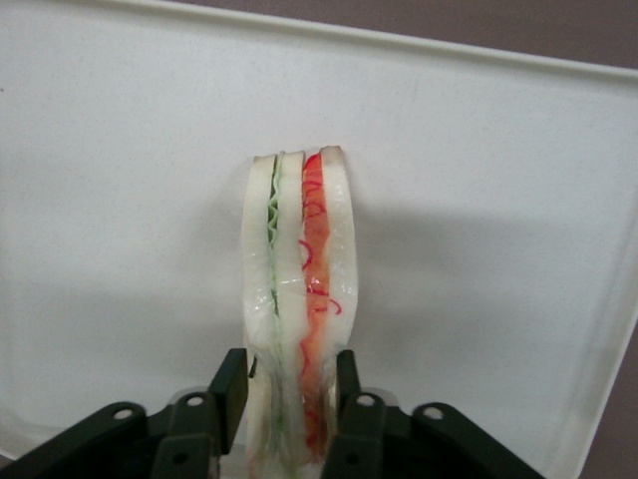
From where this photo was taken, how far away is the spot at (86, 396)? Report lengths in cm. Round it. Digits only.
24

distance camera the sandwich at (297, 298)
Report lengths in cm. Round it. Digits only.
16

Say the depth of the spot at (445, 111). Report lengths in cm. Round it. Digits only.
19

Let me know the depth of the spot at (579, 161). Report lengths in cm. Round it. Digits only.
20

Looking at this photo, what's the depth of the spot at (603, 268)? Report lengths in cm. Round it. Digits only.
21

